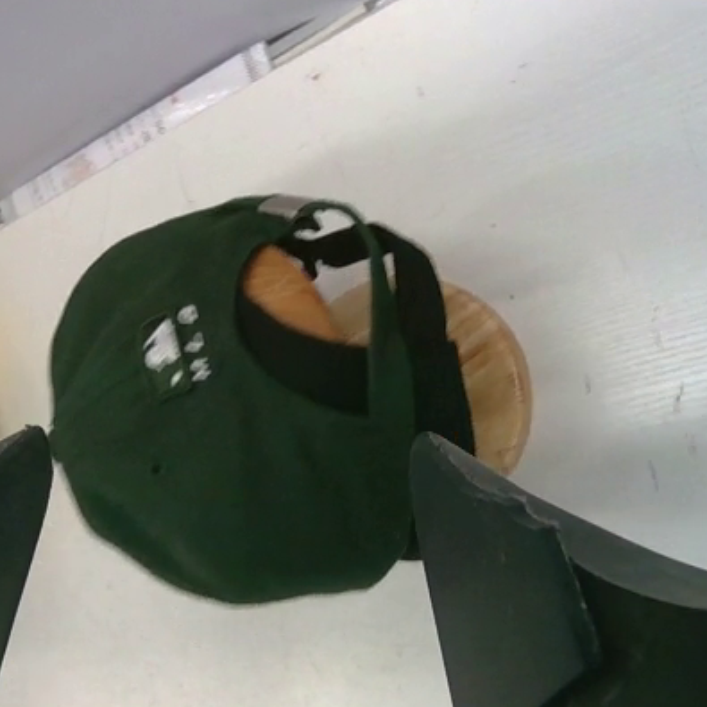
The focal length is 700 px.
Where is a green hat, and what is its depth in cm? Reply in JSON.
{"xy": [222, 450], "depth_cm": 23.9}
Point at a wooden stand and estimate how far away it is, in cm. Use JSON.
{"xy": [485, 360], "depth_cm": 39.8}
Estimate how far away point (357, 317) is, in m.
0.26
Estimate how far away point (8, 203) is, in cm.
69.5
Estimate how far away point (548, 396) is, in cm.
40.1
